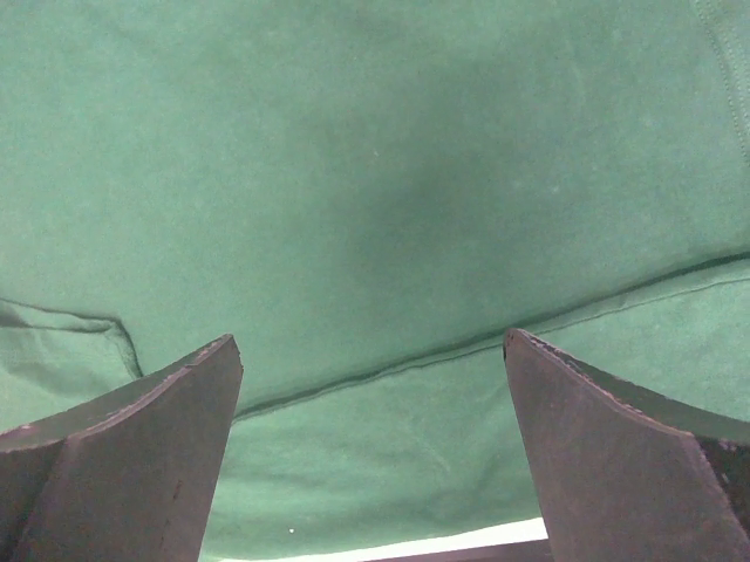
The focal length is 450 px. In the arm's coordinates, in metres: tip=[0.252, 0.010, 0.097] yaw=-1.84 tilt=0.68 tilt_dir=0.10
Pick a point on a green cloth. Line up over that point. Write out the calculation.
Green cloth: at (358, 186)
Where the gripper would land: (425, 279)
Gap right in the picture ≈ -0.035 m
Gap up in the picture ≈ 0.048 m
Picture right, in the arm's axes = (cos(yaw), sin(yaw)) = (cos(-1.84), sin(-1.84)) = (-0.266, -0.964)
Picture up, in the arm's axes = (-sin(yaw), cos(yaw)) = (0.964, -0.266)
Move = gap right × picture right + gap up × picture up = -0.035 × (-0.266, -0.964) + 0.048 × (0.964, -0.266) = (0.056, 0.021) m
Goal = tip + move = (0.252, 0.010) + (0.056, 0.021) = (0.308, 0.031) m
Distance to move = √(0.056² + 0.021²) = 0.060 m
Already lined up (within 0.02 m)? 0.060 ≥ 0.02, so no
